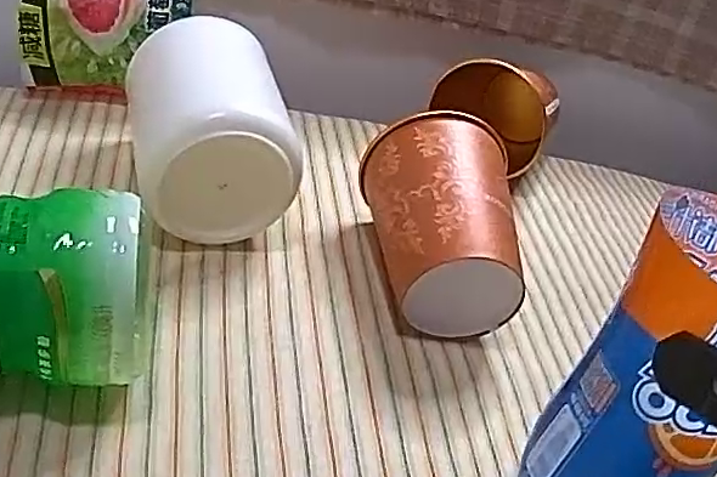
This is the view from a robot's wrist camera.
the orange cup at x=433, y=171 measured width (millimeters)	57
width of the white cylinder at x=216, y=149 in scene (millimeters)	66
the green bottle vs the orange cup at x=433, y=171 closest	green bottle
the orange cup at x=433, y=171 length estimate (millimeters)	102
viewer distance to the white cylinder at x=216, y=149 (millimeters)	285
